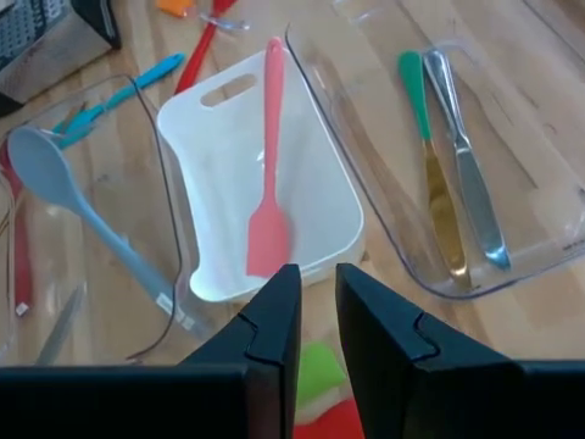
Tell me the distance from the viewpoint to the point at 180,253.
39.9 cm
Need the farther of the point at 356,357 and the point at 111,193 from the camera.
The point at 111,193
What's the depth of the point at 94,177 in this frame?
46.8 cm
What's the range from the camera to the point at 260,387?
3.4 cm
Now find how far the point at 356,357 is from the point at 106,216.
42.1 cm
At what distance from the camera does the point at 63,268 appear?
43.6 cm
